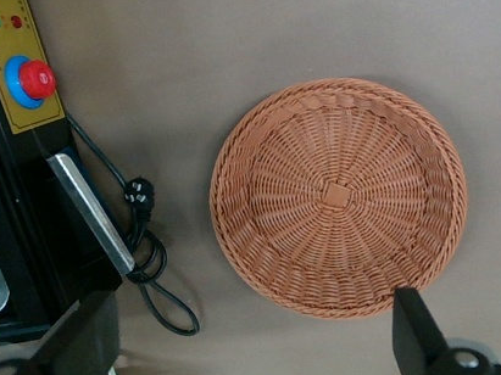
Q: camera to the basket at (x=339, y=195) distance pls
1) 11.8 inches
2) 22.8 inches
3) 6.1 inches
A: 2)
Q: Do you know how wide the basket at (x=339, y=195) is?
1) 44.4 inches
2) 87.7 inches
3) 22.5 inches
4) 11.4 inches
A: 4)
